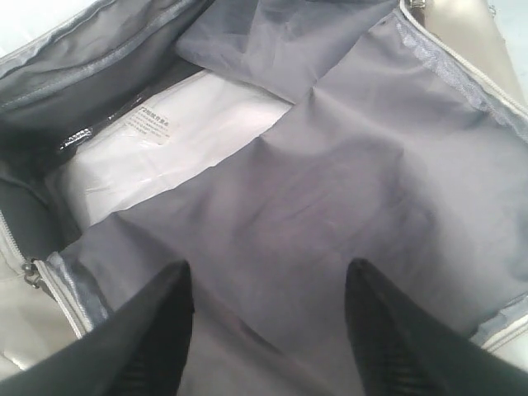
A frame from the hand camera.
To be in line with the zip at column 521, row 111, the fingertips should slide 0.143 meters right.
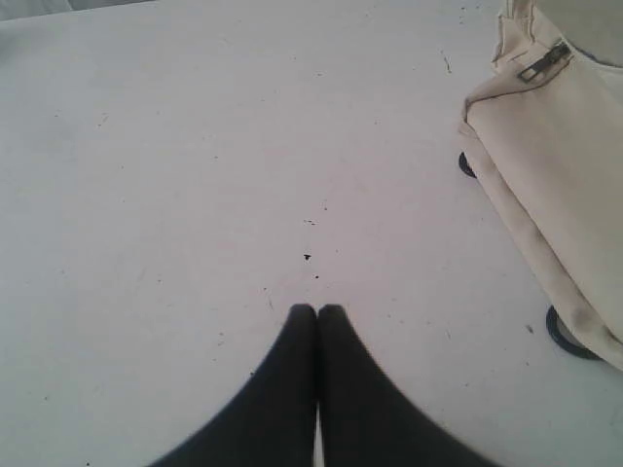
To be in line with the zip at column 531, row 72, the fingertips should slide 0.158 meters right.
